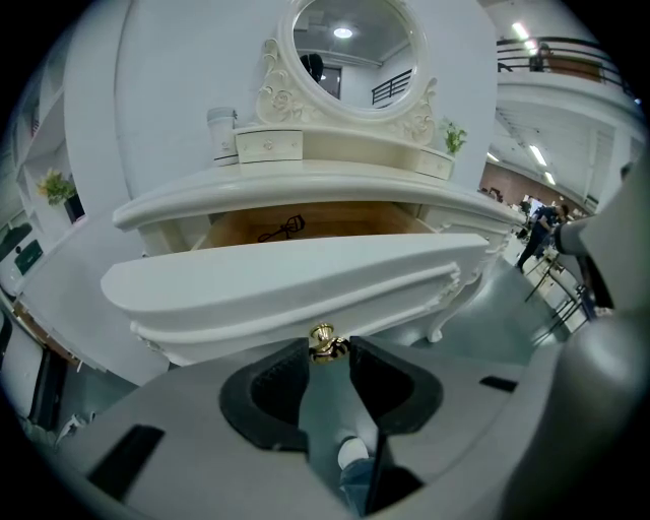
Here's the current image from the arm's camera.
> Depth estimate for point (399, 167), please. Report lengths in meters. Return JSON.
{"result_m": 0.492}
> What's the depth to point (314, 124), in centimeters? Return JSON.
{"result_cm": 38.7}
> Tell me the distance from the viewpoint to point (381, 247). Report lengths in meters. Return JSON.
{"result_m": 0.106}
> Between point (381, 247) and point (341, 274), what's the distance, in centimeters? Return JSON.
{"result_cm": 3.7}
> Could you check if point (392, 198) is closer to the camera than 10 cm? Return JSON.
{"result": false}
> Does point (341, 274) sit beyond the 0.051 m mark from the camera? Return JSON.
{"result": true}
